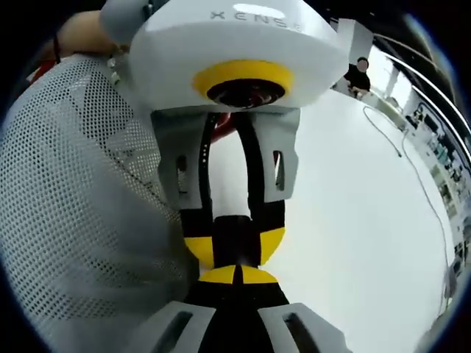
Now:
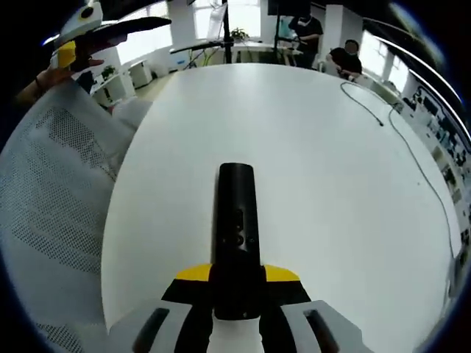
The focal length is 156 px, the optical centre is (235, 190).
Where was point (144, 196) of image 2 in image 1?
hidden
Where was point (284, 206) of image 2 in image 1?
[361, 231]
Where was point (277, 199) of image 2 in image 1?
[357, 227]
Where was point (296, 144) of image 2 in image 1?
[357, 178]
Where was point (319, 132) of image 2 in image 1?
[366, 166]
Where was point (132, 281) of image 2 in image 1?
hidden
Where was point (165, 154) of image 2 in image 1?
hidden
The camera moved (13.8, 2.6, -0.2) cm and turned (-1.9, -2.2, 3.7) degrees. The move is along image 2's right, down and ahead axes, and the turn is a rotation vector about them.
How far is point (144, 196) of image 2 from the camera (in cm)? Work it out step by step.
Match in image 1: hidden, so can't triangulate
Estimated depth ≈ 16.8 cm
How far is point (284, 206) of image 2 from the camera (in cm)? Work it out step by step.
Match in image 1: (361, 231)
Lens distortion: too large to triangulate
Estimated depth ≈ 16.0 cm
